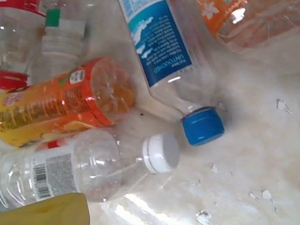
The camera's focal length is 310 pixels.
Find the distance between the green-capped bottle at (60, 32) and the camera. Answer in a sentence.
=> Measured from the camera, the green-capped bottle at (60, 32) is 31.6 cm away.
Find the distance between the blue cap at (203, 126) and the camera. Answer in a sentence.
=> Measured from the camera, the blue cap at (203, 126) is 23.8 cm away.
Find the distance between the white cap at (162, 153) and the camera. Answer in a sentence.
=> Measured from the camera, the white cap at (162, 153) is 23.9 cm away.
